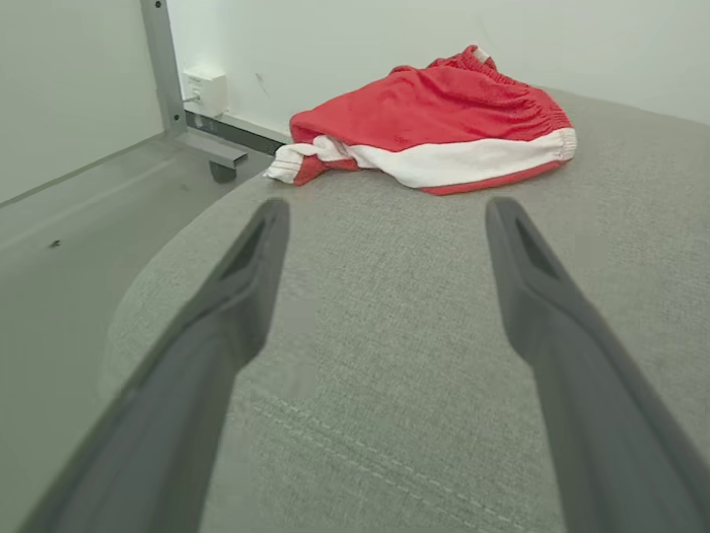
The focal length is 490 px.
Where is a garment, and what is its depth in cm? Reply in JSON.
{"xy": [431, 119], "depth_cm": 38.8}
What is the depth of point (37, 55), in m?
0.73
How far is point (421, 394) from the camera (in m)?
0.24
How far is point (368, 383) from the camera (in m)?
0.25
